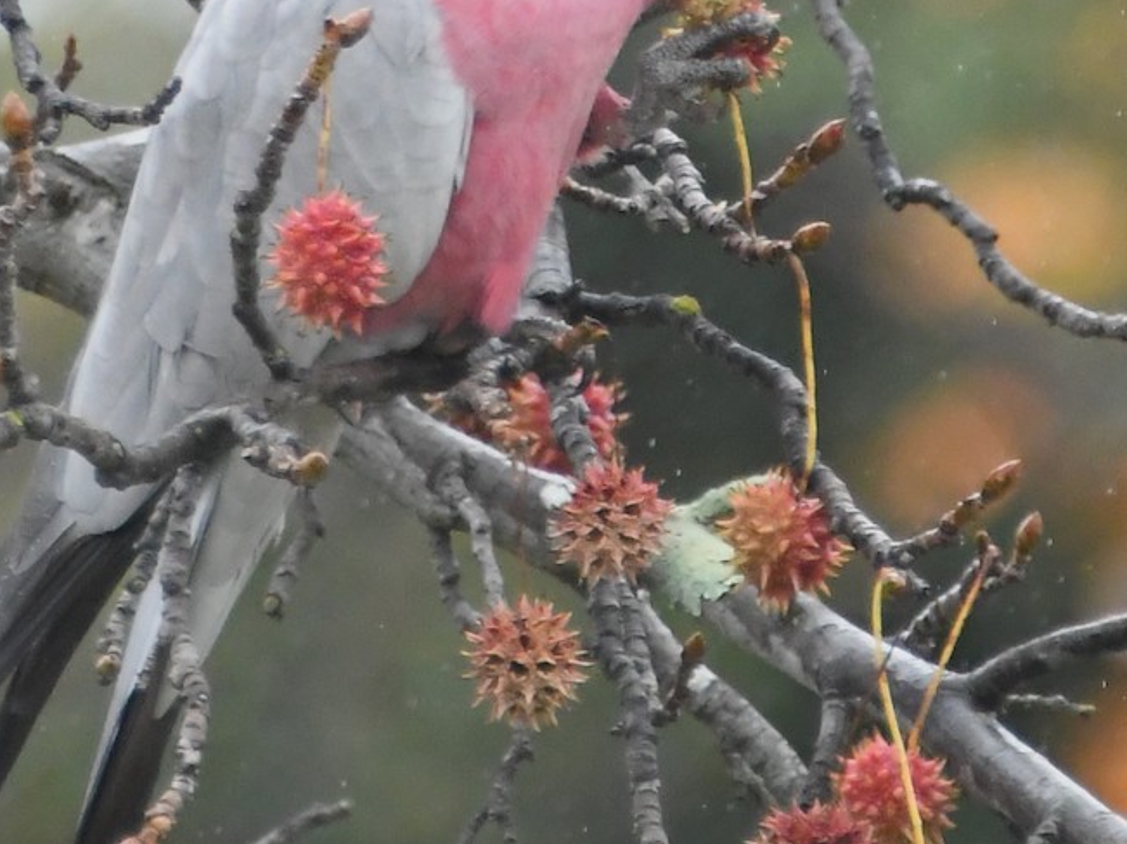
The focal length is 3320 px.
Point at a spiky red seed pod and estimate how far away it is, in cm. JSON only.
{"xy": [328, 260], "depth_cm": 73.7}
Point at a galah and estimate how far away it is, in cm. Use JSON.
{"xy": [407, 134], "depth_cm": 90.8}
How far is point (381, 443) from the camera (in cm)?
95.0
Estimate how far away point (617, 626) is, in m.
0.81
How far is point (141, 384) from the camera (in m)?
0.93
